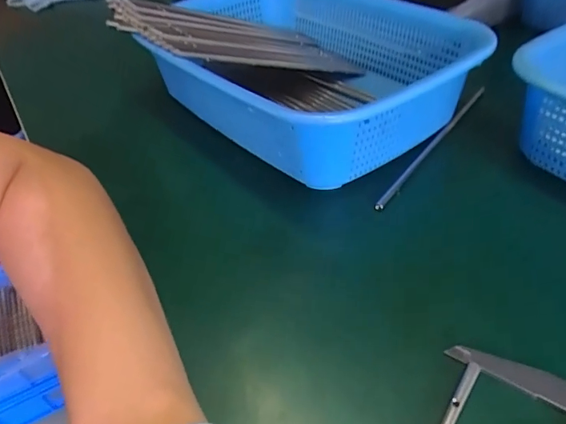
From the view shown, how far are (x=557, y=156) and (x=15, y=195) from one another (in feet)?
1.12

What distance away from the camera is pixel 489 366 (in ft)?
0.73

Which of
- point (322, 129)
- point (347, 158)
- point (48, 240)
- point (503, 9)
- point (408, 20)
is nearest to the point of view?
point (48, 240)

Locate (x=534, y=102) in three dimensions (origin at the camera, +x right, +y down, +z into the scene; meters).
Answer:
(0.172, -0.075, 0.312)

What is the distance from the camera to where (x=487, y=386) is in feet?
0.71

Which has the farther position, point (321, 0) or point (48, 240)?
point (321, 0)

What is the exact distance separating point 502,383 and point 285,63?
29.2 cm

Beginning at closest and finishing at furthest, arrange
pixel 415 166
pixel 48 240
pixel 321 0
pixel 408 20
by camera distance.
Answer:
pixel 48 240 < pixel 415 166 < pixel 408 20 < pixel 321 0

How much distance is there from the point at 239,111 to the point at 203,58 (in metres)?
0.07

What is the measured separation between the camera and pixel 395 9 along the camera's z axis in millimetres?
390

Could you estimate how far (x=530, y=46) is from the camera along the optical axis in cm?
33.0

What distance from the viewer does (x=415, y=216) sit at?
1.121 feet

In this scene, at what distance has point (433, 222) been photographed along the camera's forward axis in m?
0.35

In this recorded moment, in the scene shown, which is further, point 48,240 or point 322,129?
point 322,129

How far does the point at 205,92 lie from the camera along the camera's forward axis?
334 millimetres

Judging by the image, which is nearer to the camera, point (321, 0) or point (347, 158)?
point (347, 158)

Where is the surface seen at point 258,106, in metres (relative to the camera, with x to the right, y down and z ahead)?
(-0.016, -0.068, 0.290)

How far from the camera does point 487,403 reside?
0.698 feet

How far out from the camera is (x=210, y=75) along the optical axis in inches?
12.60

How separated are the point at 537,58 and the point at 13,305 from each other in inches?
40.30

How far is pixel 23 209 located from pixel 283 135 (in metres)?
0.16

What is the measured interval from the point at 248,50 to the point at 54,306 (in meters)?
0.28

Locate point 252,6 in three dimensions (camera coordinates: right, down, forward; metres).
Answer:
(-0.031, -0.211, 0.466)
